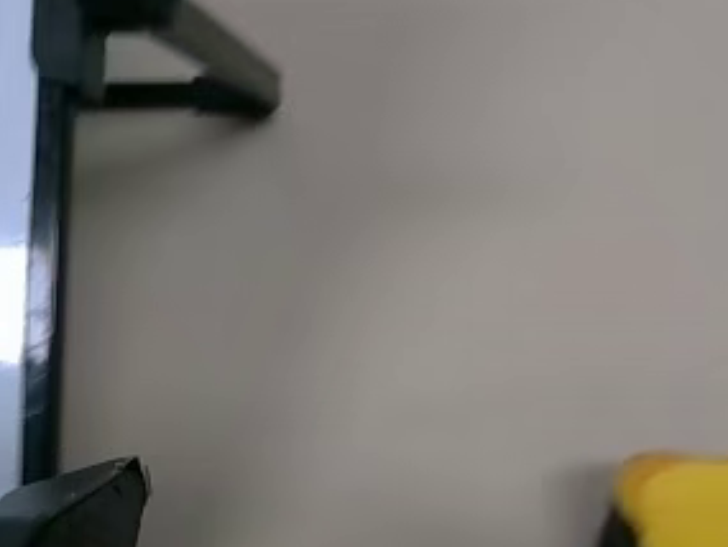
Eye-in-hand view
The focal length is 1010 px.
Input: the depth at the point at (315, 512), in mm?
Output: About 180 millimeters.
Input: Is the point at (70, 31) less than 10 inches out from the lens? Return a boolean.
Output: true
